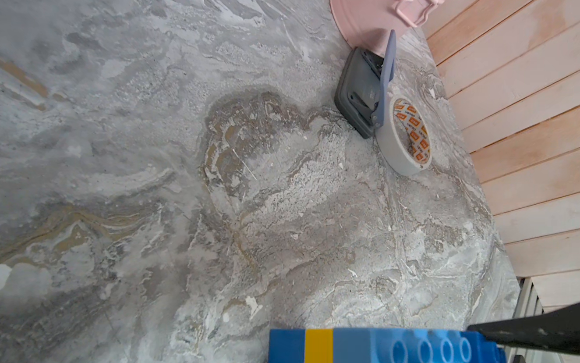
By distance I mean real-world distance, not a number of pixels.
Straight-line distance, the spot at column 406, row 261 to the spot at column 373, row 347: 238 millimeters.
When the spot at column 379, row 57 and the spot at column 406, row 261 are compared by camera distance, the farther is the spot at column 379, row 57.
Measured from the camera, the spot at column 373, row 347 is 89 millimeters away.
The front-to-back separation from the spot at column 192, row 136 back to the spot at column 290, row 3 is 109 millimeters.
From the lens, the spot at column 268, row 220 is about 219 millimeters away.
Looking through the camera, the spot at column 337, row 254 is about 248 millimeters away.
